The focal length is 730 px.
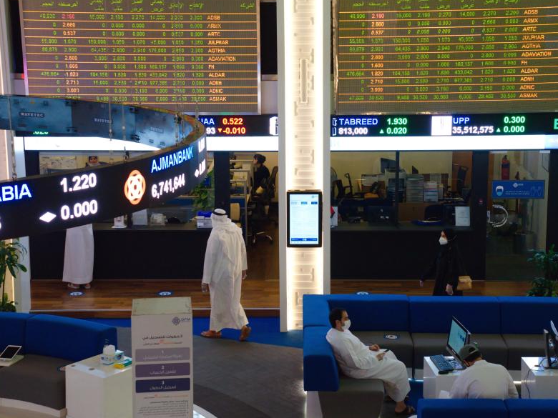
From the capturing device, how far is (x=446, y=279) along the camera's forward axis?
8.93 meters

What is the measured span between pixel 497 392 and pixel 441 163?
686cm

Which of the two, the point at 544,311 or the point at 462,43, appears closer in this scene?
the point at 544,311

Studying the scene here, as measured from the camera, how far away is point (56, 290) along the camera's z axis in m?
10.8

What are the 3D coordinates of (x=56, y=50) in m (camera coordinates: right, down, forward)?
(-2.94, -2.10, 9.66)

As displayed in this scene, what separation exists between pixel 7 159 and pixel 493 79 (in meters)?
6.43

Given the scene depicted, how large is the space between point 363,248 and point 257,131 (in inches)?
101

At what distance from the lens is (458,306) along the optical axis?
26.3ft

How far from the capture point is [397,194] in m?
11.2

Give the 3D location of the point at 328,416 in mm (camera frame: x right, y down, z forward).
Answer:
(438, 1853, 6523)

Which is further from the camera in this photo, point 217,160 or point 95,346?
point 217,160

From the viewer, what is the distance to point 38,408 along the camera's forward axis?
23.0 ft

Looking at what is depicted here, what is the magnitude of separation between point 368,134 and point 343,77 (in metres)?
0.83

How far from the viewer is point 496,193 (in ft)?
34.8

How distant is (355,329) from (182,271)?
153 inches

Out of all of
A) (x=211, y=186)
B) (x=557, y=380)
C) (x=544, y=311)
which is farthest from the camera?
(x=211, y=186)

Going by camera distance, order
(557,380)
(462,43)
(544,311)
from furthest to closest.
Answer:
1. (462,43)
2. (544,311)
3. (557,380)

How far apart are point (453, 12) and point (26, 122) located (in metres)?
5.50

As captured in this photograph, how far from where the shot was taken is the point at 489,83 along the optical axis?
376 inches

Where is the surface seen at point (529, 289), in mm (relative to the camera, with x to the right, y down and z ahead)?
(3492, 1116, 10154)

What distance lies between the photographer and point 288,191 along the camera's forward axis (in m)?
9.11

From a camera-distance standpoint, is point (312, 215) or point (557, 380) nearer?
point (557, 380)

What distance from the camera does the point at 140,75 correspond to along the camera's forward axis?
381 inches
